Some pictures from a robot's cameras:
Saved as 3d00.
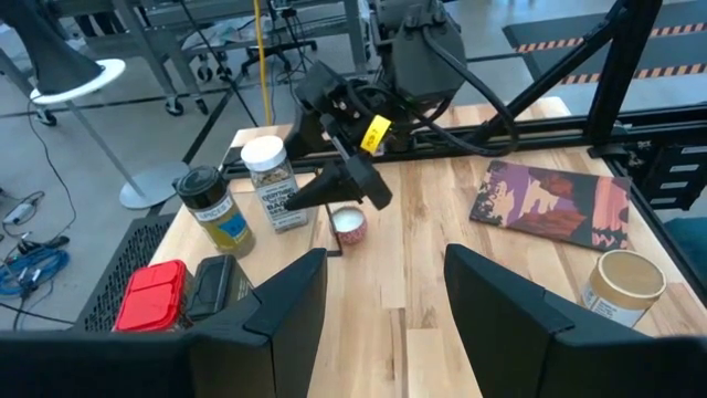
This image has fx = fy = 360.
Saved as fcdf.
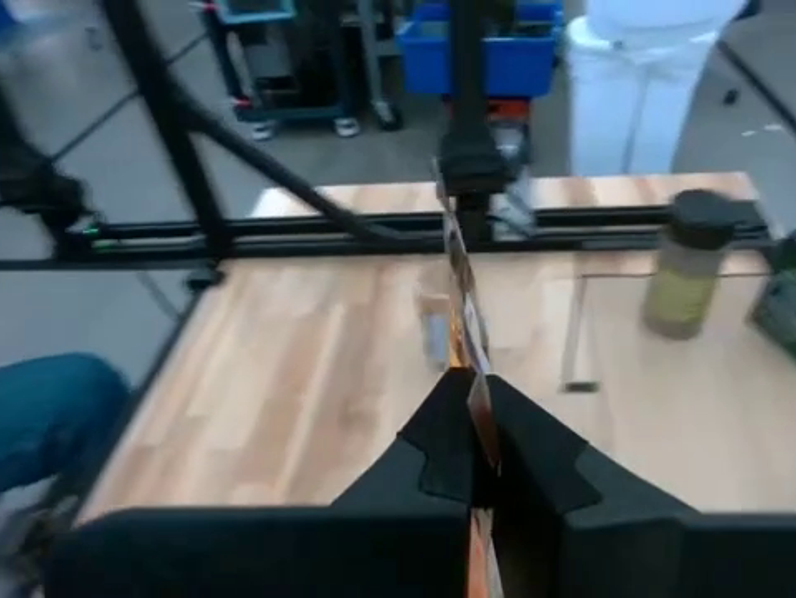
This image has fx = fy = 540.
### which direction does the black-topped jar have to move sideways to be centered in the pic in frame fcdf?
left

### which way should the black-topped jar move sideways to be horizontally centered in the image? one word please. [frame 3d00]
right

